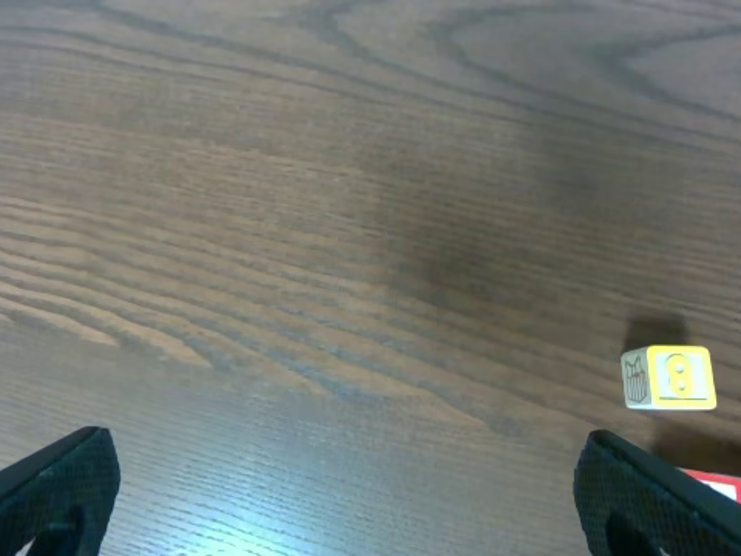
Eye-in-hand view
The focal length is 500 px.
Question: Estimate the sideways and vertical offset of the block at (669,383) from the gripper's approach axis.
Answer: Right 15.9 centimeters, down 7.9 centimeters

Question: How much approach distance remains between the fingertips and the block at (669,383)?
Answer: 12.4 centimeters

